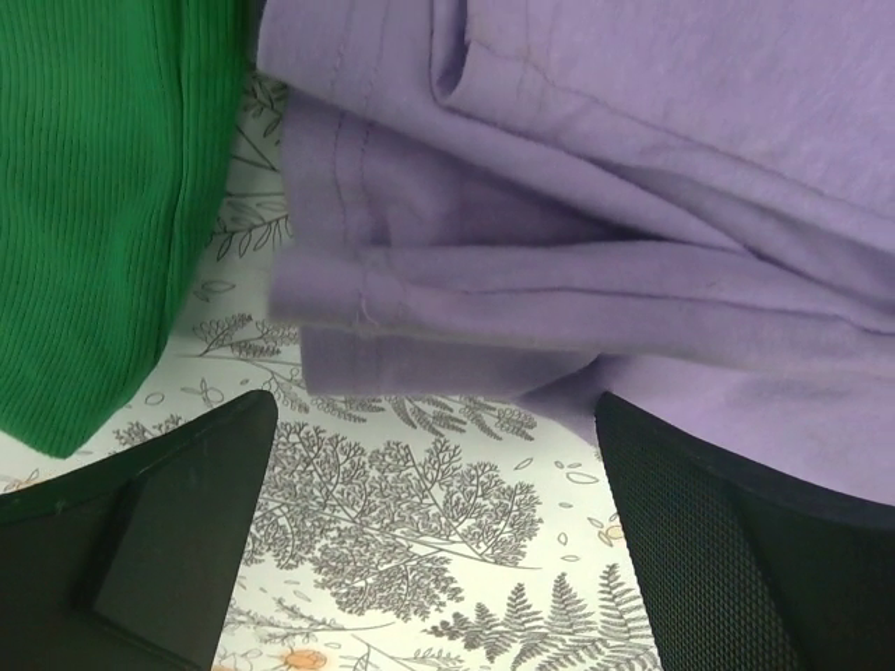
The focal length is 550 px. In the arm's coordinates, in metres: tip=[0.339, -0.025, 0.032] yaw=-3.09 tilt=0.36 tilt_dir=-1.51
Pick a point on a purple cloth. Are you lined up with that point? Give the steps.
Purple cloth: at (561, 201)
Spot straight below the gripper: (432, 372)
Offset right in the picture ≈ 0.029 m
Offset up in the picture ≈ 0.058 m
Picture right, in the arm's axes = (cos(yaw), sin(yaw)) = (cos(-3.09), sin(-3.09)) = (-0.999, -0.052)
Picture up, in the arm's axes = (-sin(yaw), cos(yaw)) = (0.052, -0.999)
Move = offset right × picture right + offset up × picture up = 0.029 × (-0.999, -0.052) + 0.058 × (0.052, -0.999) = (-0.026, -0.059) m
Goal = tip + move = (0.339, -0.025) + (-0.026, -0.059) = (0.313, -0.084) m
Length of the move = √((-0.026)² + (-0.059)²) = 0.064 m
Lined up (within 0.02 m)? 0.064 ≥ 0.02, so no
